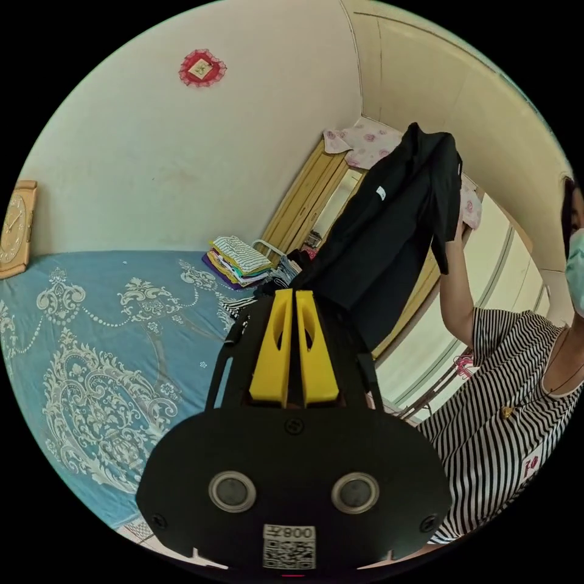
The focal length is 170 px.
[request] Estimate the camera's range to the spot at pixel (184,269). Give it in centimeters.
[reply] 85.6 cm.
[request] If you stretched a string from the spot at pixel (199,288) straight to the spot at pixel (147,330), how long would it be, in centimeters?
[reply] 39.2 cm.
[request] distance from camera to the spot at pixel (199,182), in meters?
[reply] 0.821 m.
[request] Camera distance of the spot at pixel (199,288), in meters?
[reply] 0.799 m.
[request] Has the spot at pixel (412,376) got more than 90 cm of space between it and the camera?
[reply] Yes.
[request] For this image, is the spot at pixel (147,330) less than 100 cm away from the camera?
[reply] Yes.
